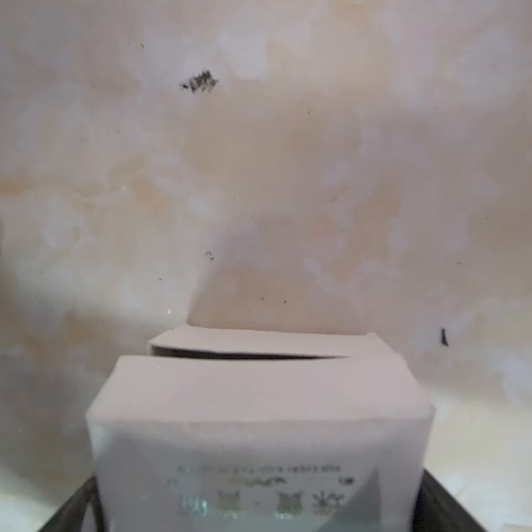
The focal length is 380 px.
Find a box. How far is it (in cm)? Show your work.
Location: (246, 423)
Opposite edges: (93, 455), (422, 470)
Size in pixels = √((422 − 93)² + (470 − 455)²) = 329 px
True size ≈ 6.9 cm
Depth = focal length × true size ÷ size in pixels = 380 × 6.9 ÷ 329 = 8.0 cm
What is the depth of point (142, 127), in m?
0.144
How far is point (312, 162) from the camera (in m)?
0.138
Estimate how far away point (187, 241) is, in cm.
14.4
